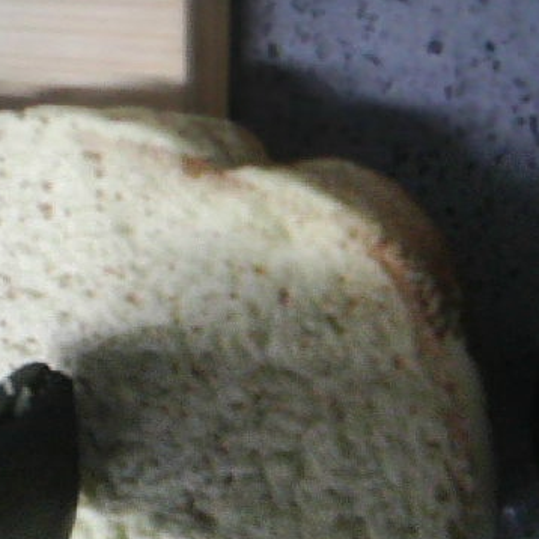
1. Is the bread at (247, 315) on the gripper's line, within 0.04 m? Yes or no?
yes
